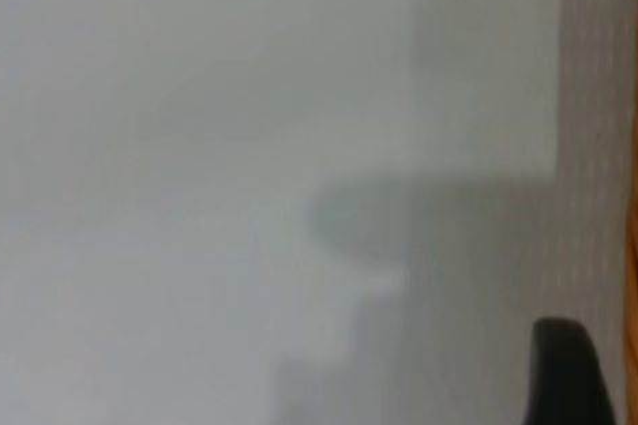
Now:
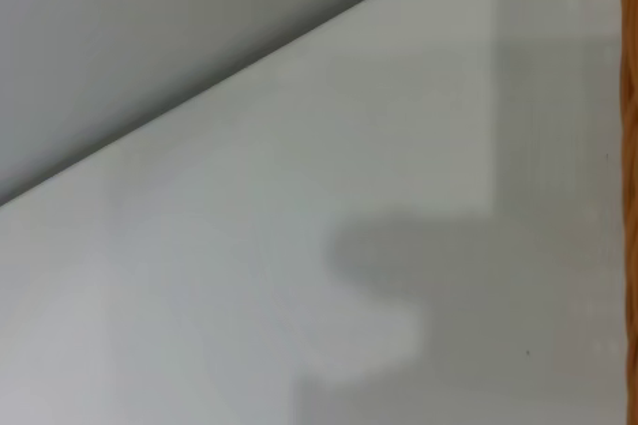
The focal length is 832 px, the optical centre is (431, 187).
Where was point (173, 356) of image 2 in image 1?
[85, 89]
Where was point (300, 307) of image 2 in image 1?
[222, 50]
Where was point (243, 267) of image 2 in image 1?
[164, 5]
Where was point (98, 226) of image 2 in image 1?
out of view
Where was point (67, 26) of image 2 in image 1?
out of view
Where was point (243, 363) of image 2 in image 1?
[158, 102]
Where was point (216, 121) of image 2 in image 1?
out of view
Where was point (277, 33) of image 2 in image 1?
out of view
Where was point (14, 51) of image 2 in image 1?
out of view
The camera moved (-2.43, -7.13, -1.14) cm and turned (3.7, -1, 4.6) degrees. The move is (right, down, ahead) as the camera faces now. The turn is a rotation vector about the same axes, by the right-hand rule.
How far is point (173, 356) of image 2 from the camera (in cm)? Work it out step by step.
Same point in image 1: (85, 89)
Lens distortion: small
Without the rotation = (85, 89) rotated by (-3.7, 1, -4.6) degrees = (99, 171)
Parallax in y = 171 - 356 = -185 px
Pixels from centre = 171 - 187 = -16 px
Depth = (focal length * move down - pixels from centre * move ahead) / parallax = (832 * (-7.13) - (-16) * (-1.14)) / (-185) = (-5932.16 - 18.24) / (-185) = -5950.4 / (-185) = 32.2 cm
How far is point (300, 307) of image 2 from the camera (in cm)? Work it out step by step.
Same point in image 1: (222, 50)
Lens distortion: small
Without the rotation = (222, 50) rotated by (-3.7, 1, -4.6) degrees = (231, 121)
Parallax in y = 121 - 307 = -186 px
Pixels from centre = 121 - 187 = -66 px
Depth = (focal length * move down - pixels from centre * move ahead) / parallax = (832 * (-7.13) - (-66) * (-1.14)) / (-186) = (-5932.16 - 75.24) / (-186) = -6007.4 / (-186) = 32.3 cm
